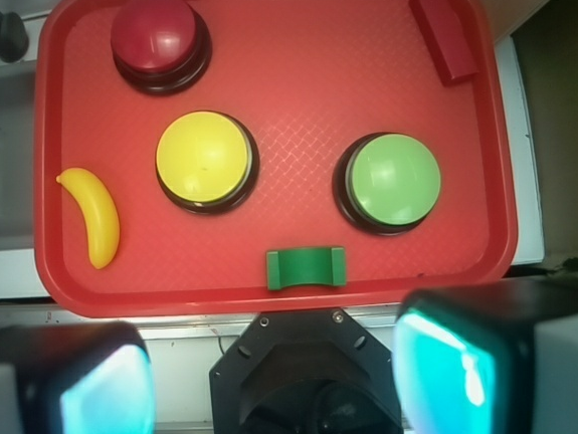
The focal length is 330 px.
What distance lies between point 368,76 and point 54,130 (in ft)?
0.94

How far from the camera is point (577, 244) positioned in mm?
277

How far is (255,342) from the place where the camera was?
0.27m

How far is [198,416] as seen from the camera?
279mm

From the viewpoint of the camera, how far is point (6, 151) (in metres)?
0.29

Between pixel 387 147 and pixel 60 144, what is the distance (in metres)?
0.28

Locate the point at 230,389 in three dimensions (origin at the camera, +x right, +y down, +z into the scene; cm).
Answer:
(-4.6, 13.7, 25.6)

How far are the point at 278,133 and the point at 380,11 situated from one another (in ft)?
0.51

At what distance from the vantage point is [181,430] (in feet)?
0.90

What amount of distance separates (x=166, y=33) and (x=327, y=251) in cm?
21.9

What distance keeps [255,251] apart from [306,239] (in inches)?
1.77

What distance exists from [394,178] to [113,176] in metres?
0.24

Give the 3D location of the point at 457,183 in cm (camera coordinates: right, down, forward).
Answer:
(15.4, -3.1, 30.2)

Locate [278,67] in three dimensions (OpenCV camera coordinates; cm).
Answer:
(-0.9, -13.6, 30.1)

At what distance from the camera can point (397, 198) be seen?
0.26 m

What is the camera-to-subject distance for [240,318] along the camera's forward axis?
28.5cm

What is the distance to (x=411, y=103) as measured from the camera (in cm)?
30.5

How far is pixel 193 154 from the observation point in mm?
252
